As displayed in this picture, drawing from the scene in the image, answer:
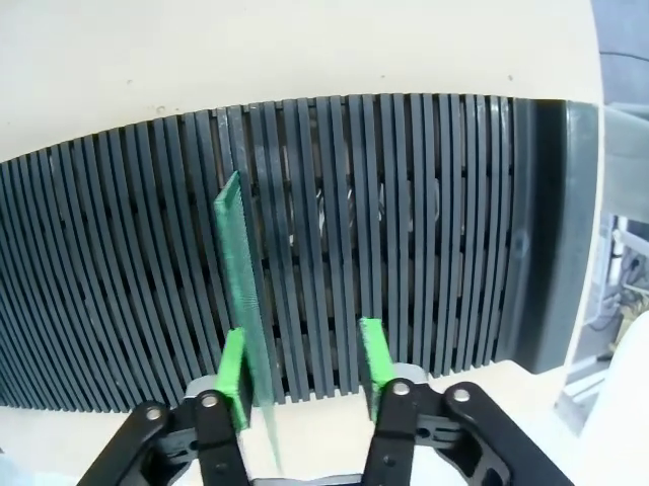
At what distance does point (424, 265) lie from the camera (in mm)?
201

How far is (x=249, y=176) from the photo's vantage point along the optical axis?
172 millimetres

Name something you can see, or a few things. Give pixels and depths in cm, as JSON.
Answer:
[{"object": "slotted rack", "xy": [437, 234], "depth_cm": 19.7}]

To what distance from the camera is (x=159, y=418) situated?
8.9cm

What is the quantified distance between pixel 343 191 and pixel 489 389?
0.214m

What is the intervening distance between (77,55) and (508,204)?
26.3 cm

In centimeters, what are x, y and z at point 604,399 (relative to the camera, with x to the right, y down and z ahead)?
(35.0, 18.7, 34.1)

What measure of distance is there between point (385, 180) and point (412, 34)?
0.088 metres

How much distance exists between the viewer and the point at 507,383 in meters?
0.274

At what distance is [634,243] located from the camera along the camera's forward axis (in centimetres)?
114.1

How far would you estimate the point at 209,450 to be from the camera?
0.258 feet

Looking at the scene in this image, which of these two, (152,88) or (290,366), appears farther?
(290,366)

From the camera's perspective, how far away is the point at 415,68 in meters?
0.184

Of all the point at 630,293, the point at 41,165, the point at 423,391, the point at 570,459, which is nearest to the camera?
the point at 423,391

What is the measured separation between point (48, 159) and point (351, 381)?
0.219 metres

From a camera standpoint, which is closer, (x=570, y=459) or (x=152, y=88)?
(x=152, y=88)

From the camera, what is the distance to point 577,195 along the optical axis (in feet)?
0.568

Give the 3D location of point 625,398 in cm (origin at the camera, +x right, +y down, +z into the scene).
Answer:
(40.8, 20.2, 35.4)
